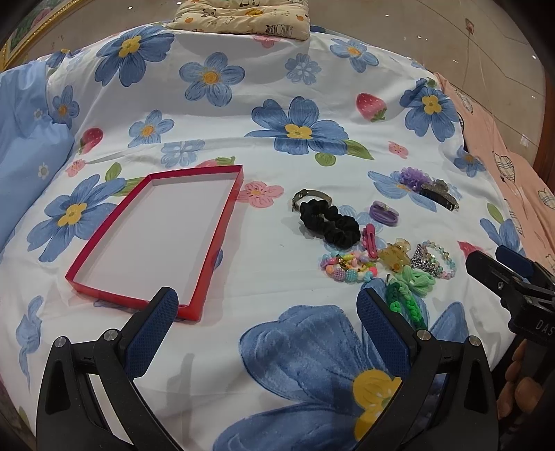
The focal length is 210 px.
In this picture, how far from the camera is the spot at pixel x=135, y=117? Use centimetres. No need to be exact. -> 49
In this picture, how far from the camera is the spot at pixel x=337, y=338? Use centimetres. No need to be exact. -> 16
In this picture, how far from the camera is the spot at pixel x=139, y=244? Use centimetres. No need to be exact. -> 27
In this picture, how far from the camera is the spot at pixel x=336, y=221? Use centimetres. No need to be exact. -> 28
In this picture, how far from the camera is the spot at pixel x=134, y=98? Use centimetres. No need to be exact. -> 45
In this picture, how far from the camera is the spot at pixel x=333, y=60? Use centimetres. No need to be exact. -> 50
